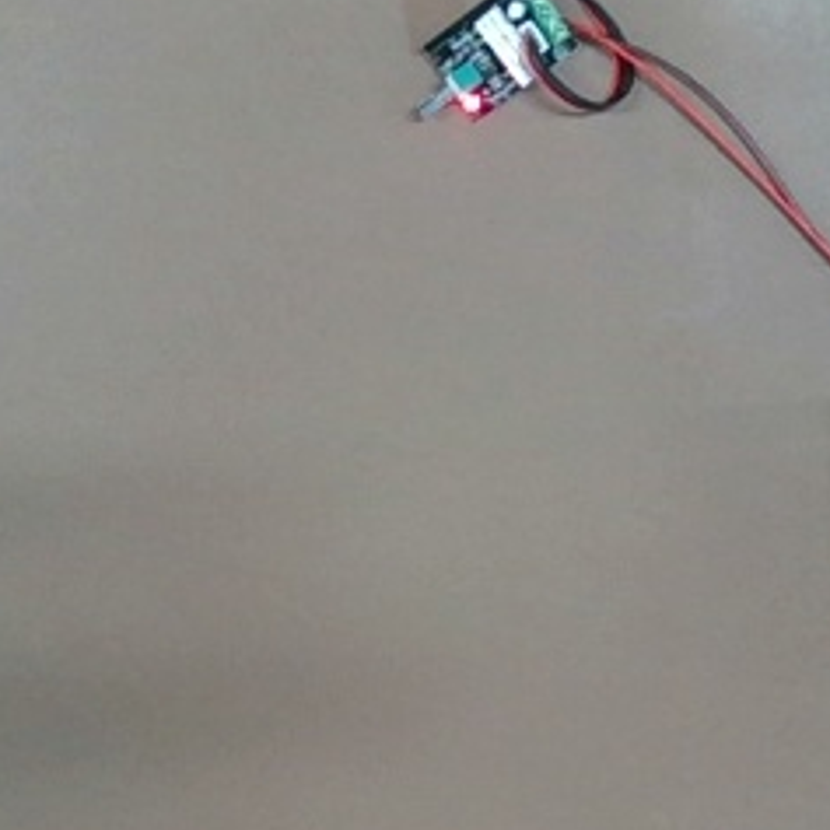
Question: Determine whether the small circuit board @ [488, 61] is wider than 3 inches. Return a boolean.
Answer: False

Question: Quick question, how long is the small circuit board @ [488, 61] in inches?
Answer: 2.5

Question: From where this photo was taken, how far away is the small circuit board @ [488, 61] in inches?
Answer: 20.3

